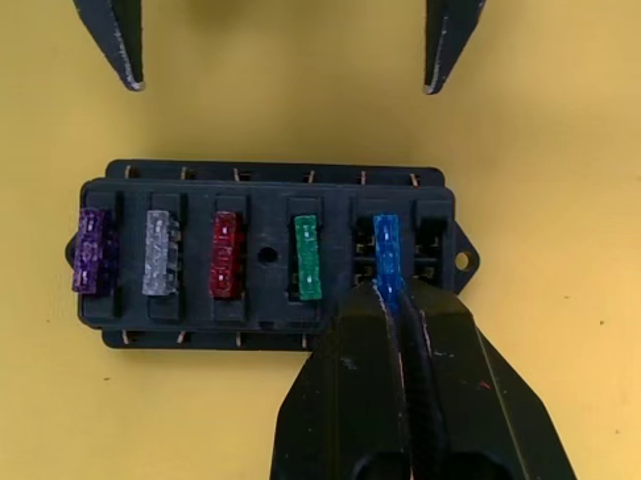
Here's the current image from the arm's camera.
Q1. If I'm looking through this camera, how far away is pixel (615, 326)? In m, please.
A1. Pixel (615, 326) sits about 0.150 meters away.

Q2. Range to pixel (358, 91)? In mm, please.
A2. Somewhere near 149 millimeters.

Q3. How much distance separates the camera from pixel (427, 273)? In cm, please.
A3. I'd estimate 12.5 centimeters.

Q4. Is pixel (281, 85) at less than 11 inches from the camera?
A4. yes

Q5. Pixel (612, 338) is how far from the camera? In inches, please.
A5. Close to 5.9 inches.

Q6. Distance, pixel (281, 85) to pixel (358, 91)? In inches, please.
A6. It comes to 0.9 inches.

